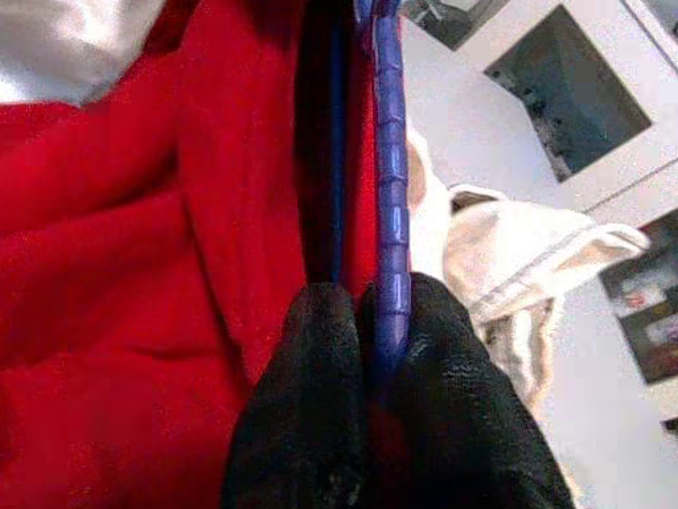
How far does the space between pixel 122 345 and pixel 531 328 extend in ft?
0.62

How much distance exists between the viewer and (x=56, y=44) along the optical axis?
238mm

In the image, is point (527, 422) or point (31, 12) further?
point (31, 12)

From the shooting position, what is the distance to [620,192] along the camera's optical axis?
0.90 m

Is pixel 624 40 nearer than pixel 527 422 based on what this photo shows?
No

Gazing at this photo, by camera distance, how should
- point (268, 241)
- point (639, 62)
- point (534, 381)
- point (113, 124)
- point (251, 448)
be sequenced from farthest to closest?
1. point (639, 62)
2. point (534, 381)
3. point (113, 124)
4. point (268, 241)
5. point (251, 448)

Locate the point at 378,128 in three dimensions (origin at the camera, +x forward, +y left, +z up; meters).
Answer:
(0.090, -0.007, 0.021)

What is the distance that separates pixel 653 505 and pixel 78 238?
0.47m

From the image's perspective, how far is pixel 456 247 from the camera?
0.852 feet

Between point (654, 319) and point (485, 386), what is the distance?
1084 mm

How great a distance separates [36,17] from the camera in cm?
23.5

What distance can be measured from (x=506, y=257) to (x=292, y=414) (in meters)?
0.21

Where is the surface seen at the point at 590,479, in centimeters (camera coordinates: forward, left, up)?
(38.9, -17.8, -16.0)

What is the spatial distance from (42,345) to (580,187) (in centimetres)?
93.9

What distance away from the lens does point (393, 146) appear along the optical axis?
0.287ft

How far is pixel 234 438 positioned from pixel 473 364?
1.23 inches

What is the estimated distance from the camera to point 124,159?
0.19m

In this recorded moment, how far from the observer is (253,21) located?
0.520 ft

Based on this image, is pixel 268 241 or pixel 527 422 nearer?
pixel 527 422

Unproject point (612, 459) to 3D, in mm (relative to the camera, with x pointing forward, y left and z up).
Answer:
(426, -212, -159)

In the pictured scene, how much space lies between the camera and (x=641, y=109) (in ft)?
2.83

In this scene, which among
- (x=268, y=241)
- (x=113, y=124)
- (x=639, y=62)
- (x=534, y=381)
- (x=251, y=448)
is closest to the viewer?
(x=251, y=448)

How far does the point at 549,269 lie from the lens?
0.822ft
